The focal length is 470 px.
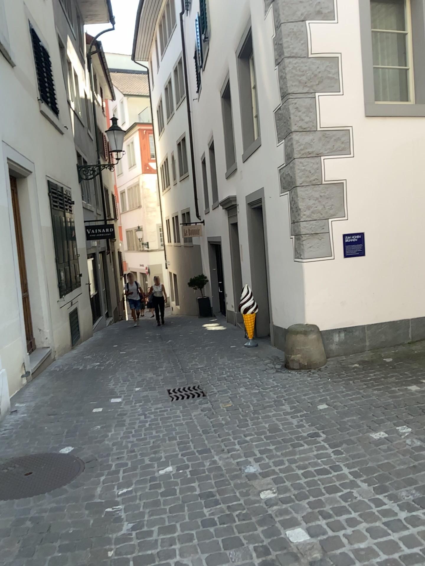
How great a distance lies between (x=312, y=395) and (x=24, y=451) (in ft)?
8.11

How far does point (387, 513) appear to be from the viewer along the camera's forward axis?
2.39m

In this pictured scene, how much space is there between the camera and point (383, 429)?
11.2 feet

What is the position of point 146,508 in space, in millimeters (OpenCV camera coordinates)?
(-381, 1288, 2676)

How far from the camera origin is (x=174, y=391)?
16.0 ft

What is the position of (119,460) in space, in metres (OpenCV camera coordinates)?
(-0.67, 1.27, 3.37)

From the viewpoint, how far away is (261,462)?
10.2 ft

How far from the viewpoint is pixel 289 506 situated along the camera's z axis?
256 cm

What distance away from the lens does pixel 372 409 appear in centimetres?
382

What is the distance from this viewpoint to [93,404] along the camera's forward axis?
464 cm

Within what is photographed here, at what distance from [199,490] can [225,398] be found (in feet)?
5.79

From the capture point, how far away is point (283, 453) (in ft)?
10.5

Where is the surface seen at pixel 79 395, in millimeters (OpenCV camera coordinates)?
(-1399, 1199, 4945)

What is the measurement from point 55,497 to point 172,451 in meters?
0.87

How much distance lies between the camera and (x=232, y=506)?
8.56 ft
